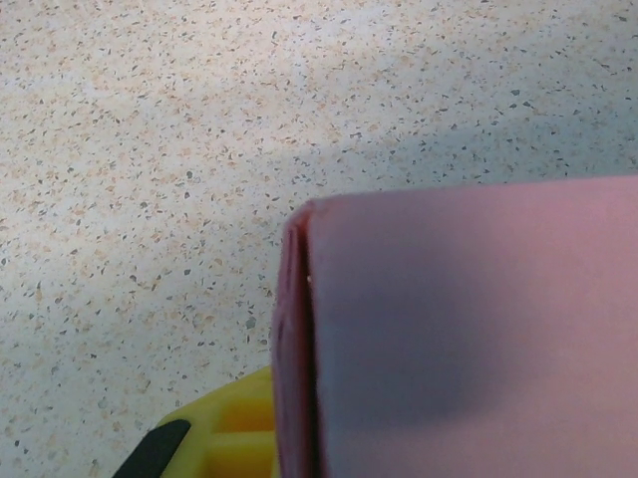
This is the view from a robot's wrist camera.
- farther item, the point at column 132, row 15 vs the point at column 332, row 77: The point at column 132, row 15.
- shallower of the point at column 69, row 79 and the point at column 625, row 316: The point at column 625, row 316.
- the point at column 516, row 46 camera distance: 8.1 inches.
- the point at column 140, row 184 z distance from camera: 7.7 inches.
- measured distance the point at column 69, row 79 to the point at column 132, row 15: 2.4 inches.
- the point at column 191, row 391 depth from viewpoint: 6.0 inches.
